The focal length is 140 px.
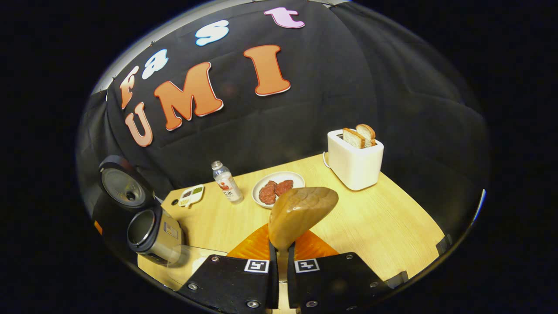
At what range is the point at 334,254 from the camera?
0.242 ft

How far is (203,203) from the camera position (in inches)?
22.05

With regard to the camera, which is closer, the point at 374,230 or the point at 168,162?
the point at 374,230

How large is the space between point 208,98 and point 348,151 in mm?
639

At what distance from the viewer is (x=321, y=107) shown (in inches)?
24.48

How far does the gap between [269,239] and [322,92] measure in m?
0.69

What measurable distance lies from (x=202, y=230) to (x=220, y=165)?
29.1 centimetres

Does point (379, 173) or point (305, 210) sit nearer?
point (305, 210)

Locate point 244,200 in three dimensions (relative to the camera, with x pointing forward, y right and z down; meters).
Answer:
(0.525, -0.140, 0.185)

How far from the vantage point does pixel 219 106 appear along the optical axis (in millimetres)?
571

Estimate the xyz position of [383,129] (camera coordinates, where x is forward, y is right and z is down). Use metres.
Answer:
(0.622, 0.601, -0.195)

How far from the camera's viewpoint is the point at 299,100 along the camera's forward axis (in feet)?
1.96

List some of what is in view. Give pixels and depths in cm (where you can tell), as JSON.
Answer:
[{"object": "little sauce dish", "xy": [191, 195], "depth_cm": 61.6}, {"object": "clear container", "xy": [191, 261]}, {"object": "small bottle", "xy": [226, 182], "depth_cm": 46.7}, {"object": "white toaster", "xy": [354, 161], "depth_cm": 35.0}, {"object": "wooden table", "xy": [383, 218], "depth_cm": 27.0}, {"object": "spoon bowl", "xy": [301, 211], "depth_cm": 7.5}]

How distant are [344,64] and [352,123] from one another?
1.274 feet

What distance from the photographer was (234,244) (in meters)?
0.33

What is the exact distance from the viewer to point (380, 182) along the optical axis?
39.8 cm

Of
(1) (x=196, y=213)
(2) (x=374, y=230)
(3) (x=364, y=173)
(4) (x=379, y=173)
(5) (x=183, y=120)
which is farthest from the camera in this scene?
(5) (x=183, y=120)

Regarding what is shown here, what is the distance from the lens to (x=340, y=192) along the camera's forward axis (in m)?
0.43
